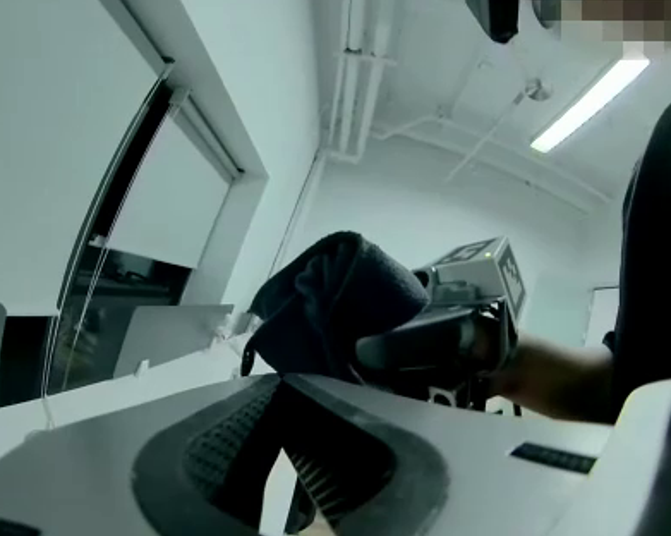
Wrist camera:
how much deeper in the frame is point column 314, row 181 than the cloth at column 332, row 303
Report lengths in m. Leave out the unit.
2.56
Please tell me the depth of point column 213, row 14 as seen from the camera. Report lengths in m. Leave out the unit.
0.48
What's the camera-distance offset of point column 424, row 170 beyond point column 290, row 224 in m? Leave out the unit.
0.50
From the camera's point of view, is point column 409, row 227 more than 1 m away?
Yes.
